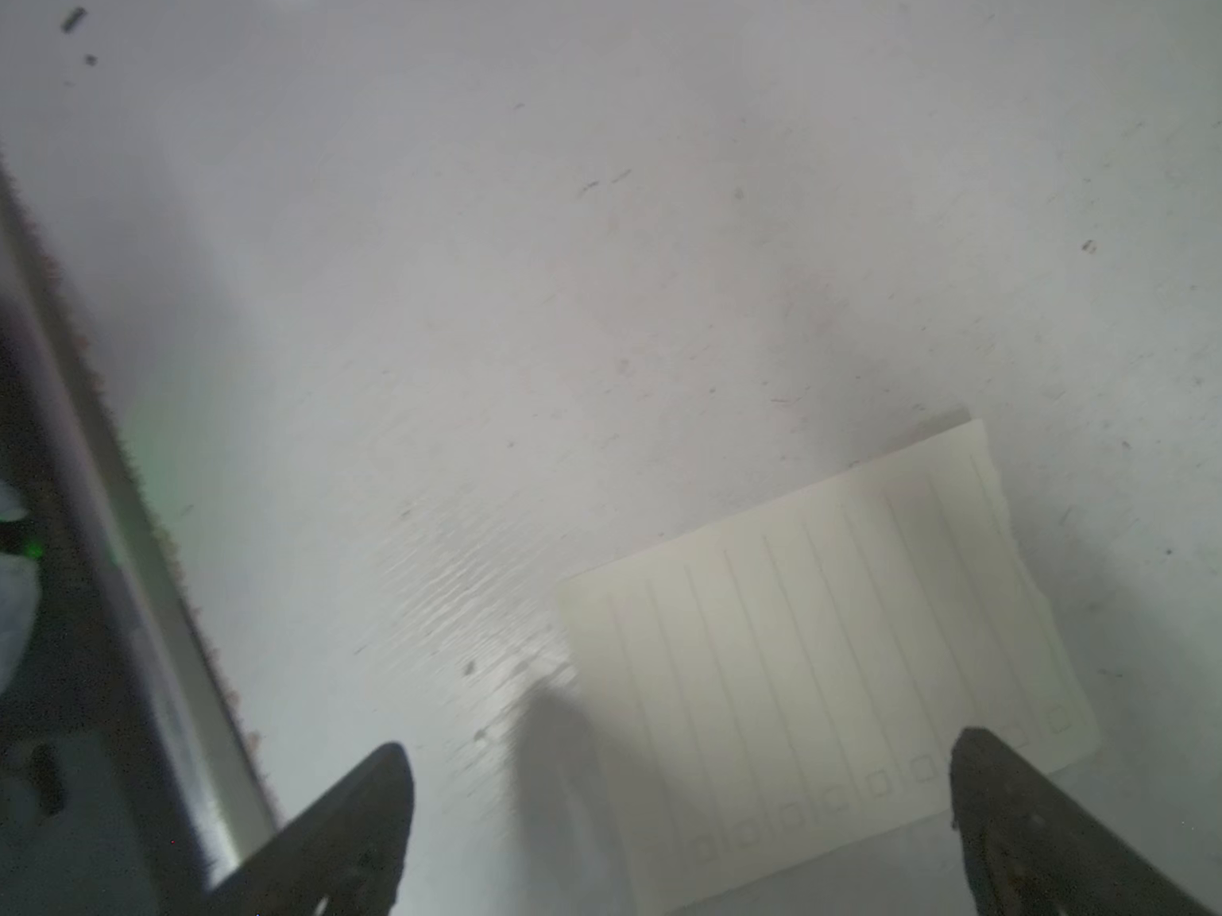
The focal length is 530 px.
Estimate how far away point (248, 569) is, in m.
0.139
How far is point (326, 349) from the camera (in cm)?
15.3
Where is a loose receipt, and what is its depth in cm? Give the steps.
Position in the image: (819, 639)
Edge pixels: (628, 749), (1038, 589)
Span in pixels = sqrt((1038 - 628)^2 + (749 - 589)^2) = 440 px
Actual span ≈ 10.1 cm
Distance = focal length * actual span / span in pixels = 530 * 10.1 / 440 = 12.2 cm
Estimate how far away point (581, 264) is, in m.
0.153
